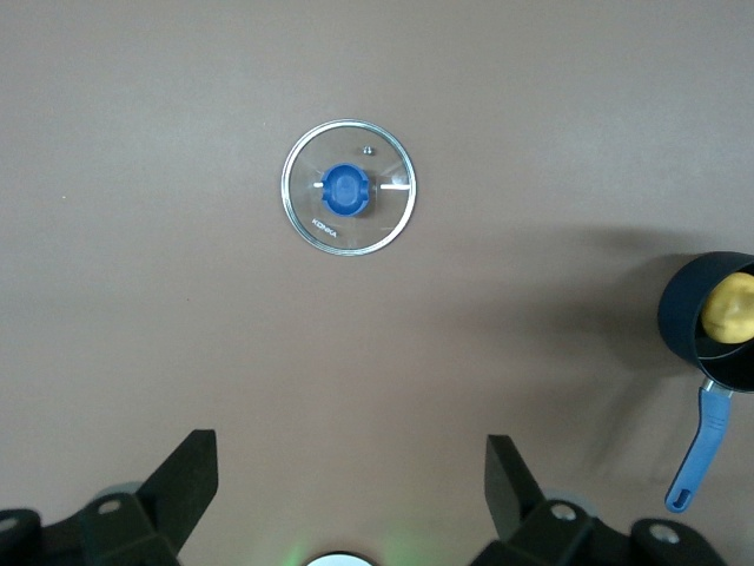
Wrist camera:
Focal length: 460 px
[request] Poking the lid at [350, 189] so it drifts toward the potato at [731, 305]: right or left side, as the camera sees it?
[reply] left
[request] For a person standing where the camera is and facing the same way, which hand, left or right, is nearer to the pot at [681, 315]?
[reply] right
[request] Cropping away the half of the image with the part of the pot at [681, 315], which half would be kept, left or right?
[reply] left
[request] To set a cup down right next to the potato at [731, 305], which side of the image should it go on, left or right?
[reply] right
